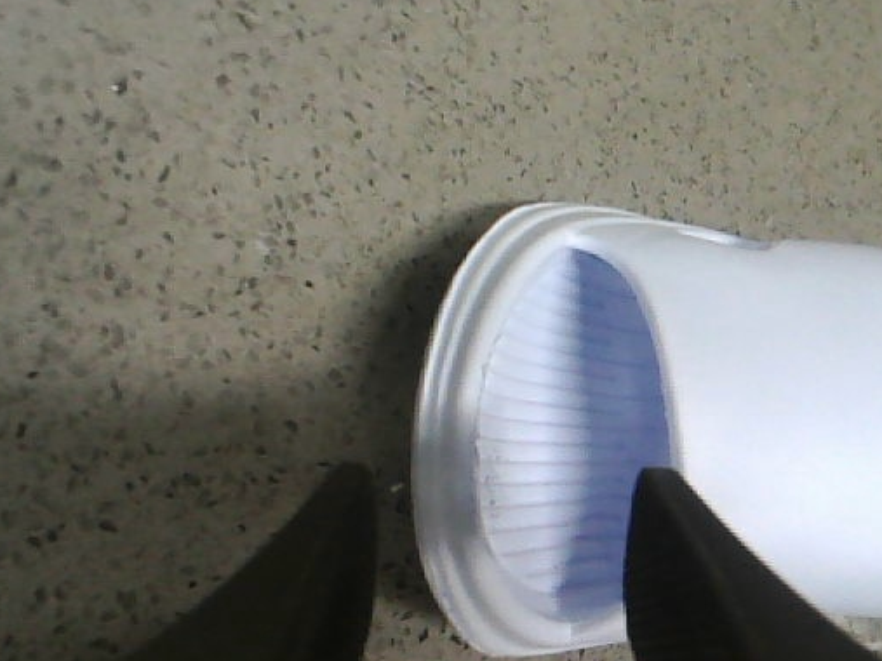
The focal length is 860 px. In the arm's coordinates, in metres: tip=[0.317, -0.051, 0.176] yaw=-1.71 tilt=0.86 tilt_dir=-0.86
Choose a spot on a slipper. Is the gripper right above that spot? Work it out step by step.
Slipper: at (608, 345)
Where the gripper would land: (304, 515)
Gap right in the picture ≈ 0.052 m
Gap up in the picture ≈ 0.037 m
Picture right, in the arm's axes = (cos(yaw), sin(yaw)) = (cos(-1.71), sin(-1.71)) = (-0.139, -0.990)
Picture up, in the arm's axes = (-sin(yaw), cos(yaw)) = (0.990, -0.139)
Move = gap right × picture right + gap up × picture up = 0.052 × (-0.139, -0.990) + 0.037 × (0.990, -0.139) = (0.029, -0.057) m
New position = tip + move = (0.317, -0.051) + (0.029, -0.057) = (0.346, -0.108) m
Distance to move = √(0.029² + (-0.057)²) = 0.064 m
Lined up (within 0.02 m)? 0.064 ≥ 0.02, so no
